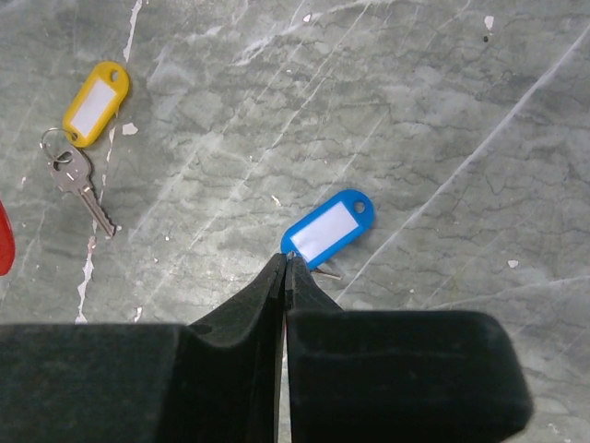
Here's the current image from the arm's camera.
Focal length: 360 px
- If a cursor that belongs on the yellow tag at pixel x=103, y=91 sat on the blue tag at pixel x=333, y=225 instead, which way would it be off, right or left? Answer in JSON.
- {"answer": "right"}
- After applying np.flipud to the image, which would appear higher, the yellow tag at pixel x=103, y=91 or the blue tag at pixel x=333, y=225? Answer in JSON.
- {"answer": "the blue tag"}
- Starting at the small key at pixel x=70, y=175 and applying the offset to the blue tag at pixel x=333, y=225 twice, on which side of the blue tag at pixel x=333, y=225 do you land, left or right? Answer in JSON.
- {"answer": "right"}
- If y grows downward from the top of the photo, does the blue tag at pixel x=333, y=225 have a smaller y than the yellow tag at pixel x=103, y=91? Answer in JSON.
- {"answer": "no"}
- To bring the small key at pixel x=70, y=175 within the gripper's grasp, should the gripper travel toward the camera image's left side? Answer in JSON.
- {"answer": "yes"}
